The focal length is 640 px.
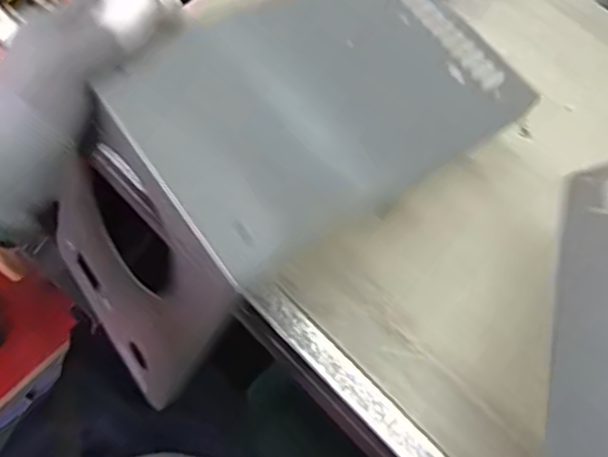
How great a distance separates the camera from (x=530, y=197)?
50.7cm

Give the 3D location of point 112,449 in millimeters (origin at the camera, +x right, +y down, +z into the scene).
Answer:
(-152, 172, 517)

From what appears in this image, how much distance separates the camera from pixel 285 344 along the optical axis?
445mm

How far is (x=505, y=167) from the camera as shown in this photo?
514 millimetres

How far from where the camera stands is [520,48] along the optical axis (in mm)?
548

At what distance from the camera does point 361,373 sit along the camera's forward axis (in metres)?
0.436

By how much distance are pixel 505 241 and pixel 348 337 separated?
149 millimetres

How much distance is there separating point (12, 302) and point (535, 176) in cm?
64.8

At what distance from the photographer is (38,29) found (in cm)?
31.7

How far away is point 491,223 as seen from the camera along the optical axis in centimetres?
50.2

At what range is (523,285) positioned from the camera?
482 mm

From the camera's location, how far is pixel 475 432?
0.426 m

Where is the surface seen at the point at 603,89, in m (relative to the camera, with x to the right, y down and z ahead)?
(0.250, -0.118, 0.539)

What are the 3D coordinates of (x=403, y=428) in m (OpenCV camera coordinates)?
(0.062, 0.124, 0.425)

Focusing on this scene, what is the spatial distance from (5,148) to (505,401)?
0.339 m
